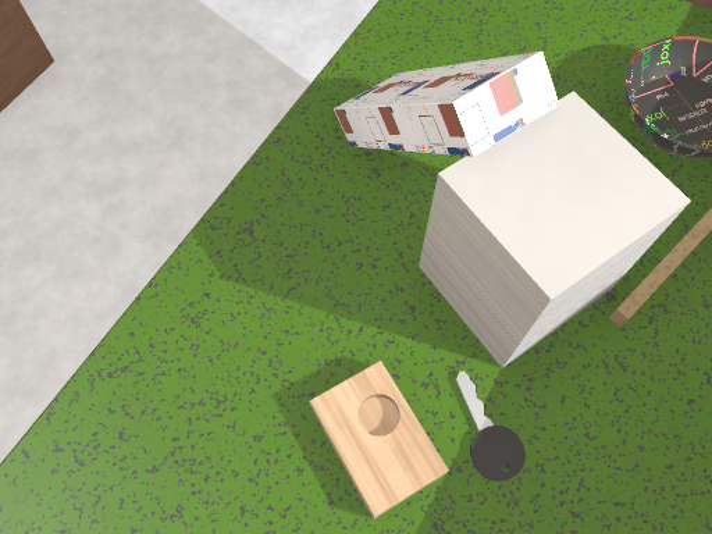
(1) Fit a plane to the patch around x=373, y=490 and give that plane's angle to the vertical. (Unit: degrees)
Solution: Roughly 90 degrees.
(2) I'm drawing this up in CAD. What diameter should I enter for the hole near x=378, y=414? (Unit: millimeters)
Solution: Roughly 21 mm.
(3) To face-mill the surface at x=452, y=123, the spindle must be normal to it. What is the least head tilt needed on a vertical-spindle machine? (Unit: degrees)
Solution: Roughly 89 degrees.
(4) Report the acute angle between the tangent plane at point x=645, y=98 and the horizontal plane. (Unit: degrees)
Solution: Roughly 0 degrees.
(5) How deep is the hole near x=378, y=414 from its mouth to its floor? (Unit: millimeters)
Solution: Roughly 6 mm.
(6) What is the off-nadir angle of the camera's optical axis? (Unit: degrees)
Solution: Roughly 26 degrees.
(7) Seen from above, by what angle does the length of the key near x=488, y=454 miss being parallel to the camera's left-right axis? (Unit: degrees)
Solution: Roughly 61 degrees.
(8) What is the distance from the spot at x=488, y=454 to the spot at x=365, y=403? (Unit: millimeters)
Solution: Roughly 67 mm.
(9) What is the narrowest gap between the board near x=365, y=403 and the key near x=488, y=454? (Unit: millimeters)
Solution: Roughly 15 mm.
